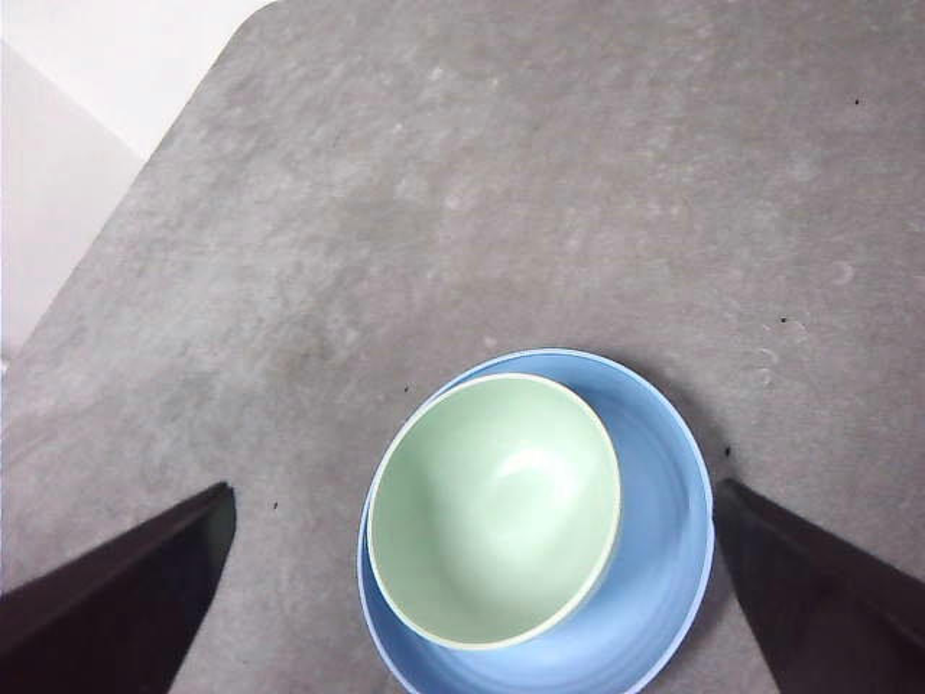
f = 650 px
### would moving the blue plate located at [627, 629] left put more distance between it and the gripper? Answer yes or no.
No.

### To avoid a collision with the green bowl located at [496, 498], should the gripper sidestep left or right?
left

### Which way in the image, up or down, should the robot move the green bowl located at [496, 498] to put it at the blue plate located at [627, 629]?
down

